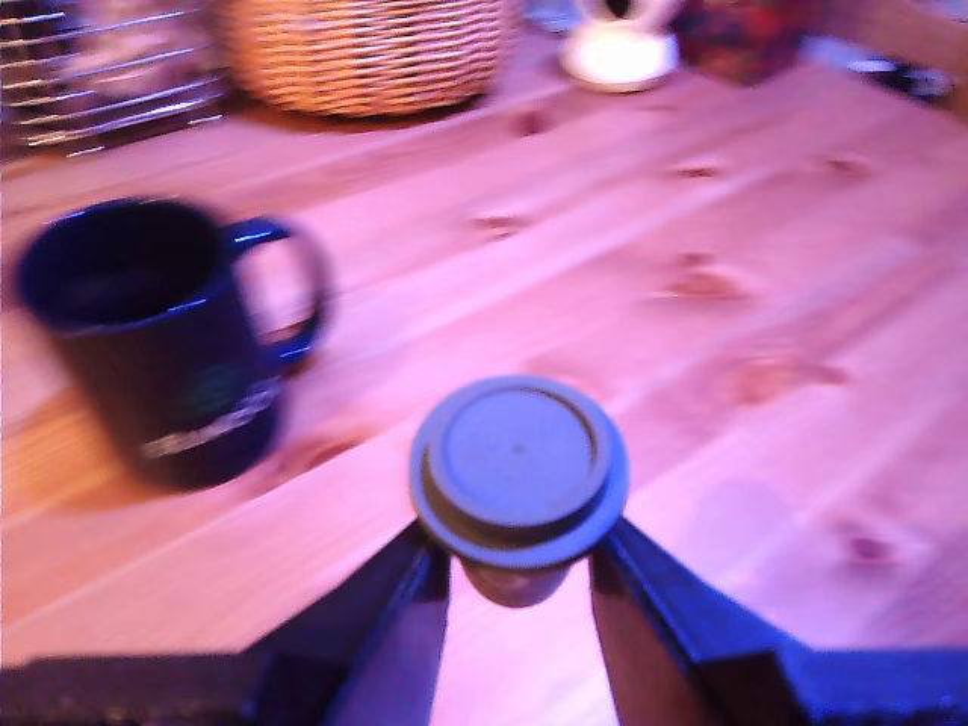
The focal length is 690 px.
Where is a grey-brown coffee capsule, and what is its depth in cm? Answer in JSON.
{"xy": [519, 471], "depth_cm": 10.2}
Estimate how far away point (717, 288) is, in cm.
40.3
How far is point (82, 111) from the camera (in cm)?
46.2
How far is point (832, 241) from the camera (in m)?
0.44
